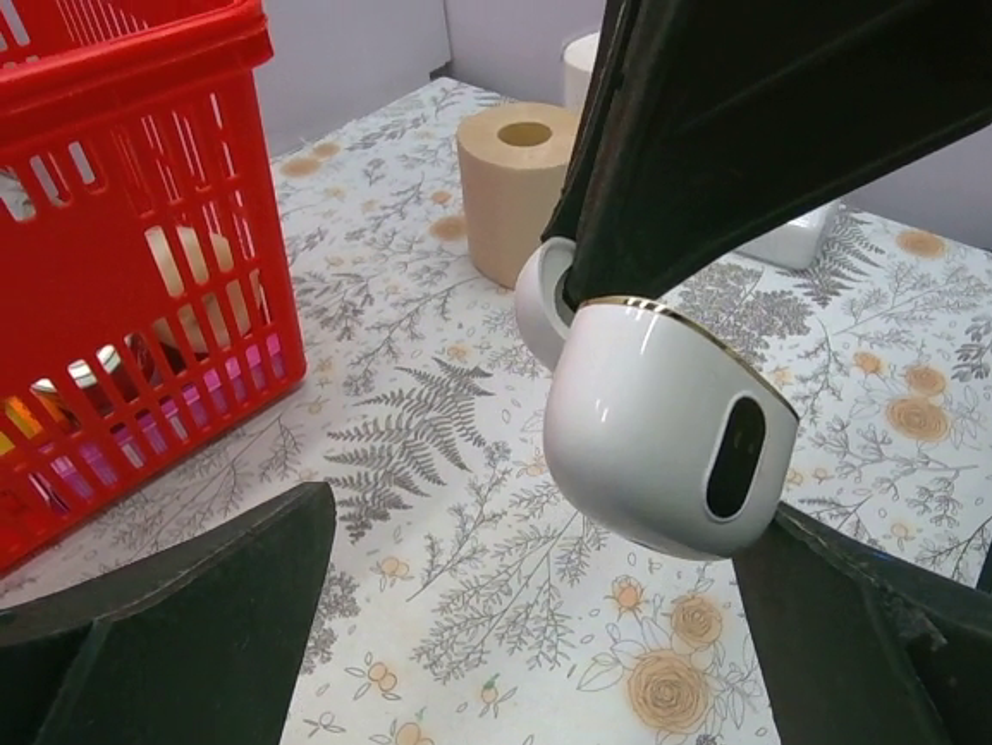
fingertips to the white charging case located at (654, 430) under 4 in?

Yep

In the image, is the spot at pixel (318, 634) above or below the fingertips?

In the image, the spot at pixel (318, 634) is below the fingertips.

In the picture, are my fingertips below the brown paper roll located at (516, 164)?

Yep.

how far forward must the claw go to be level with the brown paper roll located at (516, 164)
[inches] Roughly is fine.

That'd be 14 in.

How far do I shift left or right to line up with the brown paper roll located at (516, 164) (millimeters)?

Probably 15 mm left.

